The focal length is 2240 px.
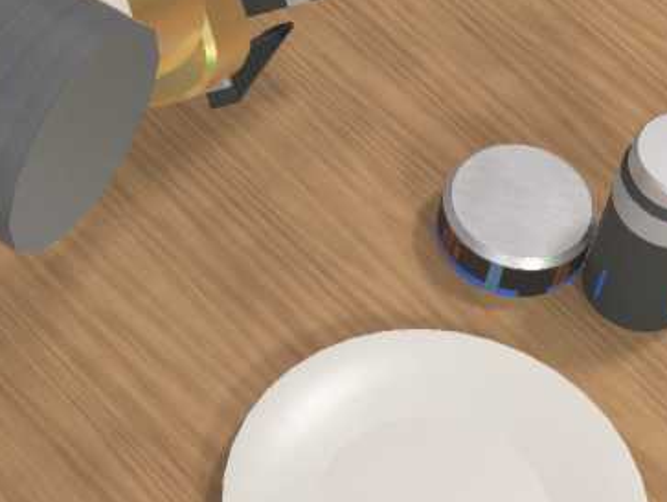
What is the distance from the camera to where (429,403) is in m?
1.157

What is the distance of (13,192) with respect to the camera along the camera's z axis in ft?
2.699

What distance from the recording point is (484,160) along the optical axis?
47.96 inches

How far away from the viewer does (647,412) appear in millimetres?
1177

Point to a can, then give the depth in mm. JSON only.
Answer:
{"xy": [515, 221], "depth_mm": 1196}
